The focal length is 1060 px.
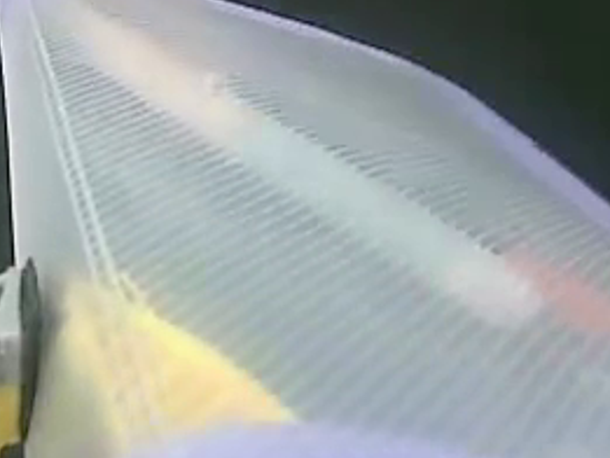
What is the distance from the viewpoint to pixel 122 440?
0.102 meters

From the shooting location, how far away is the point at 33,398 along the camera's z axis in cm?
12.6

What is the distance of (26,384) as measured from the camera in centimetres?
12.3

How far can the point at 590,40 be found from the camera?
1.209 ft

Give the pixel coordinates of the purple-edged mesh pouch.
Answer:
[356,262]

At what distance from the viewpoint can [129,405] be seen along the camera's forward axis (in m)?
0.106

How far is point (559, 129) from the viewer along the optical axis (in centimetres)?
36.2

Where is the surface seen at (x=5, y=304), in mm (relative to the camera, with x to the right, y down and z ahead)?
(-36, 9, 125)

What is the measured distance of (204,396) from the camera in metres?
0.109

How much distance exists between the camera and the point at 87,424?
109 millimetres
